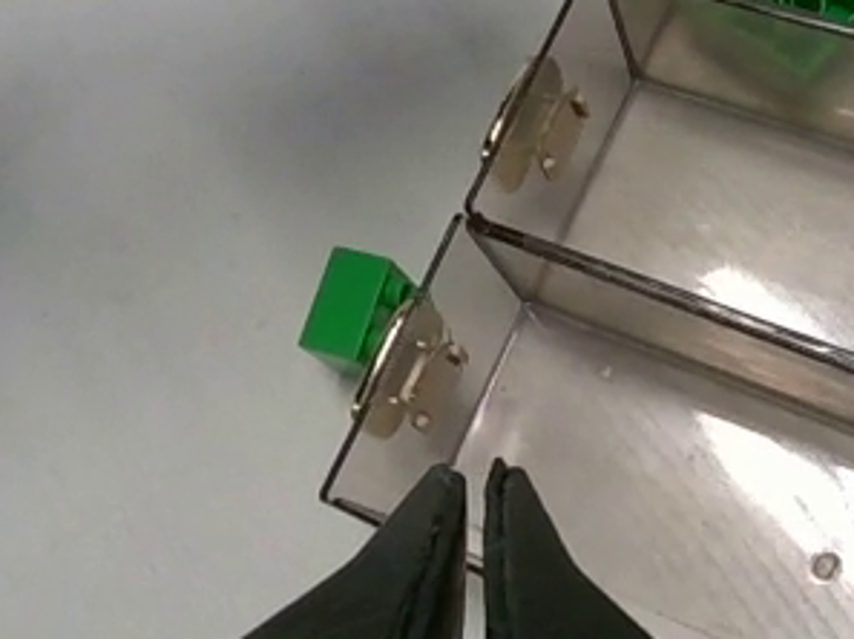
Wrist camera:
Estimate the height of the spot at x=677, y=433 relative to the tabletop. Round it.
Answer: 0cm
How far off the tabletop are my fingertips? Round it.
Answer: 17cm
